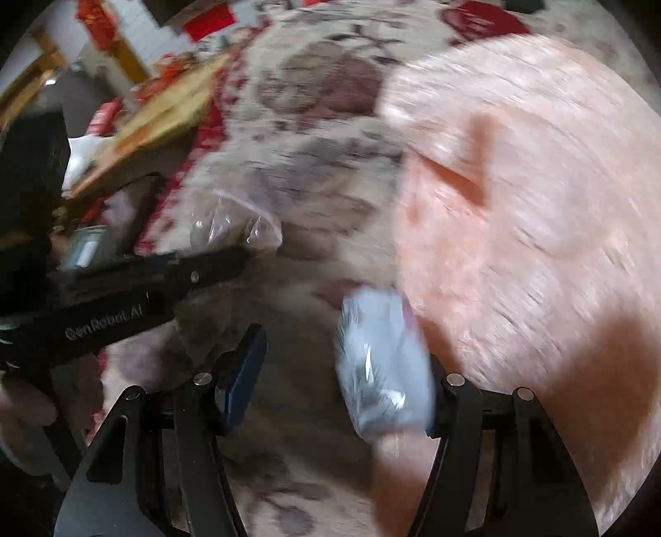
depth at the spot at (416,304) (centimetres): 12.4
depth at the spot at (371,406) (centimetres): 8.3
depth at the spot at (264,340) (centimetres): 11.1
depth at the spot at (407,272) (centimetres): 14.3
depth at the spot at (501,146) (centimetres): 6.3
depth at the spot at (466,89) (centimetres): 12.4
